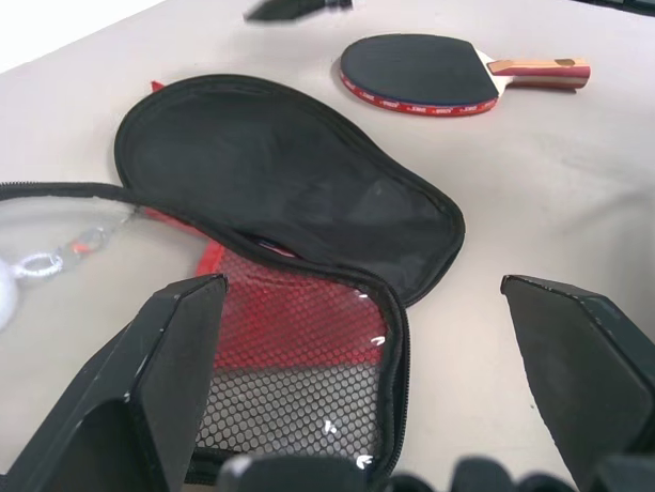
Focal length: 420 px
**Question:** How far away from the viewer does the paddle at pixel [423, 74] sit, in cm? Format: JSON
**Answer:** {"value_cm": 40.4}

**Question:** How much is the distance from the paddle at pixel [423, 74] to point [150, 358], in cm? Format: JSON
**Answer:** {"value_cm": 40.5}

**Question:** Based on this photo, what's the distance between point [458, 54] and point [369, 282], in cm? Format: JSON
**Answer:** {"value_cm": 33.1}

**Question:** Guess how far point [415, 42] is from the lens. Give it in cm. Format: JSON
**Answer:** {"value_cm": 45.0}

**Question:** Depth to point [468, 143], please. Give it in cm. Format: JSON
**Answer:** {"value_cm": 34.7}

